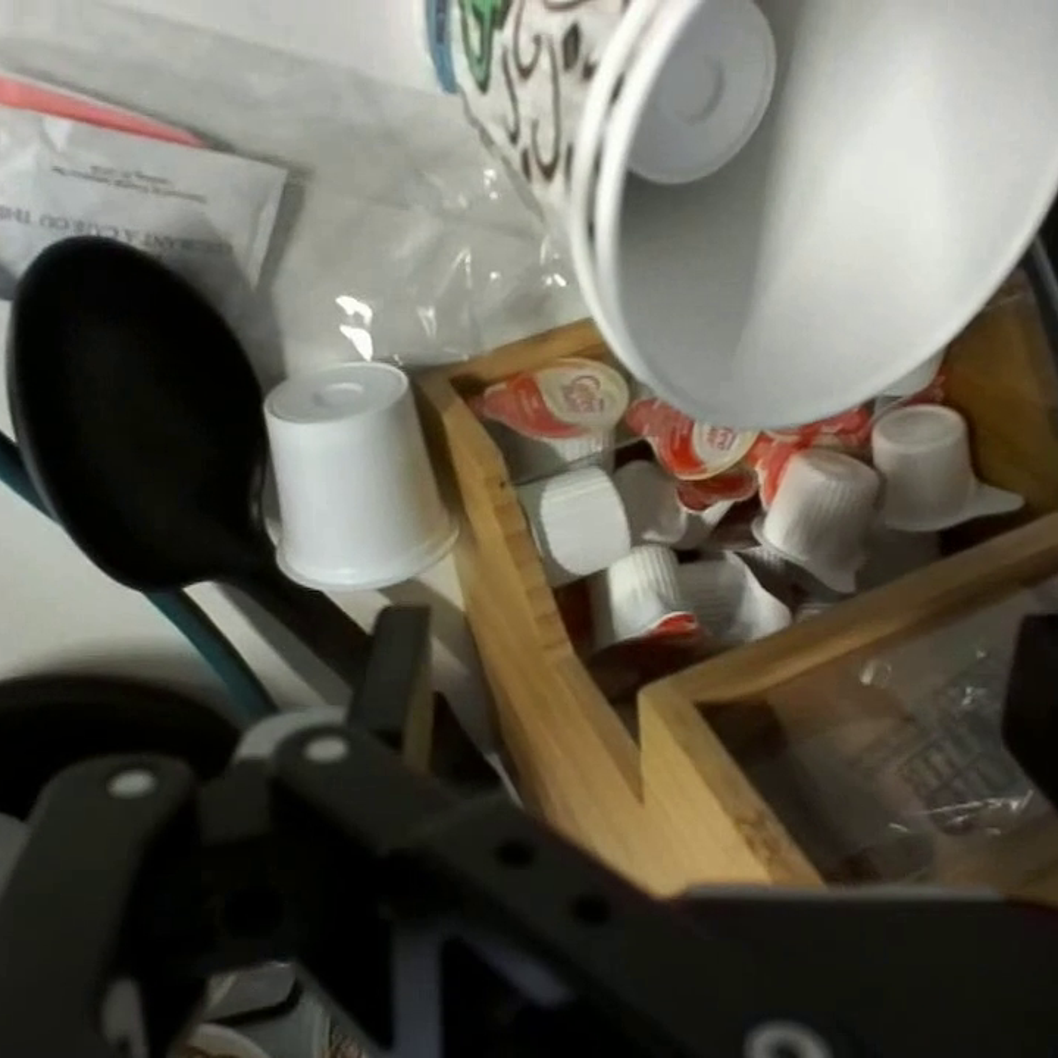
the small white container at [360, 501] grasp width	0.04 m
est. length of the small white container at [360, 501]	0.06 m
